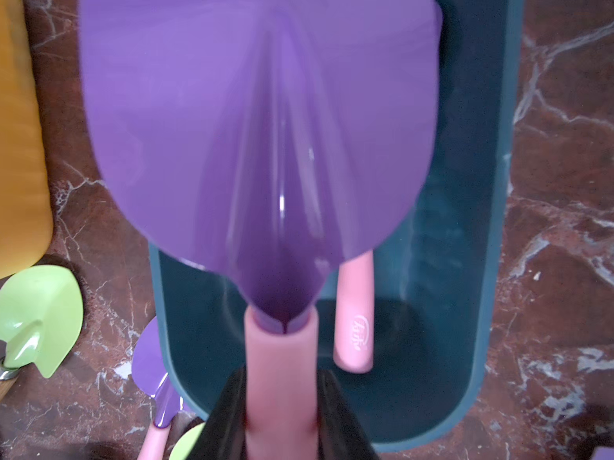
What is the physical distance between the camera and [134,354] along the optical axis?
0.203 metres

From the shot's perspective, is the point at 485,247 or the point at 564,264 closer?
the point at 485,247

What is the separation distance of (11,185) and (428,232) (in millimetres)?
275

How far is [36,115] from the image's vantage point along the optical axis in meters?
0.175

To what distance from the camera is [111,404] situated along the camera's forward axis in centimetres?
22.4

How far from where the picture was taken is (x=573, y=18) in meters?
0.171

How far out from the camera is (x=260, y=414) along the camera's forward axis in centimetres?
6.8

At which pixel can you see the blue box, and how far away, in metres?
(482, 236), 0.128 metres

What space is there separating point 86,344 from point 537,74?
384 mm

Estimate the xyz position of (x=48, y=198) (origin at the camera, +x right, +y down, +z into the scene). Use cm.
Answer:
(-20.4, -2.3, 18.7)

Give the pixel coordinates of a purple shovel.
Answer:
[258, 136]

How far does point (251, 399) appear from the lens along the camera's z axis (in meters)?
0.069

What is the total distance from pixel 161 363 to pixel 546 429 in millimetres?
297

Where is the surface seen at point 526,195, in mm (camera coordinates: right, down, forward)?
(141, -21, 188)

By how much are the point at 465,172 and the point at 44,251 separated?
298mm

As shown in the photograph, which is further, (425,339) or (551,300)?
(551,300)

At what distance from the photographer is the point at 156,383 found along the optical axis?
212 mm

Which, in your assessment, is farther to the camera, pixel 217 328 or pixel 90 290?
pixel 90 290

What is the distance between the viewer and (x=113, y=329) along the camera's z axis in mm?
212
